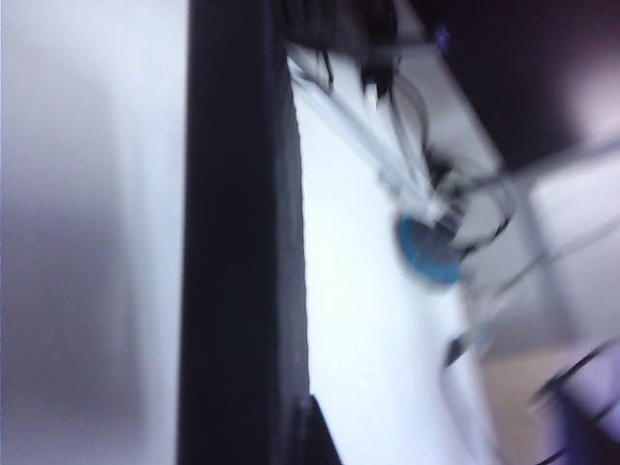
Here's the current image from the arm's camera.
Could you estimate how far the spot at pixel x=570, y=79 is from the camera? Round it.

41 cm

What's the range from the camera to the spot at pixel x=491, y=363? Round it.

60 cm

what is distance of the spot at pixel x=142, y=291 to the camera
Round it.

14 cm

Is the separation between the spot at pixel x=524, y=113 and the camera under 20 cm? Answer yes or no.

No

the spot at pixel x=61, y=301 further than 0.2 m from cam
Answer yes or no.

No

